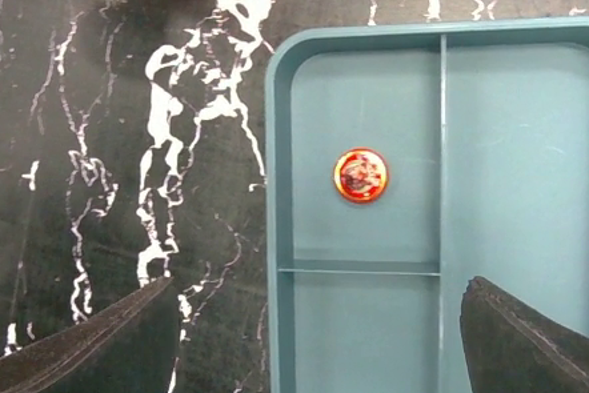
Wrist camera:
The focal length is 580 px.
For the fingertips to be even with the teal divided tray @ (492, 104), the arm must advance 12.8 centimeters.
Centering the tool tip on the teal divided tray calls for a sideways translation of 8.0 centimeters to the right.
